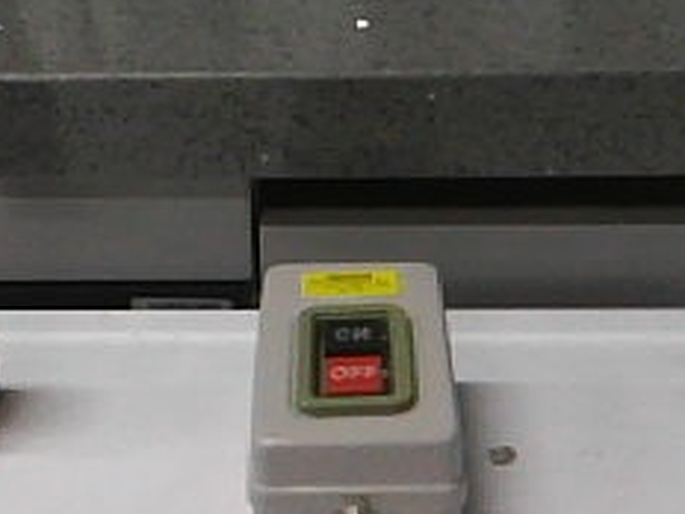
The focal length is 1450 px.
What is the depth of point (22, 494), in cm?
45.3
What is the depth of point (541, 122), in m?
0.487
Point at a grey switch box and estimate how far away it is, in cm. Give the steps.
Pixel: (358, 480)
Opposite edges: (252, 420), (459, 420)
Apparent size = 459 - 252 = 207 px
Real size ≈ 5.6 cm
Depth = focal length × real size / apparent size = 1450 × 5.6 / 207 = 39.2 cm
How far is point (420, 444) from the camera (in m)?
0.384
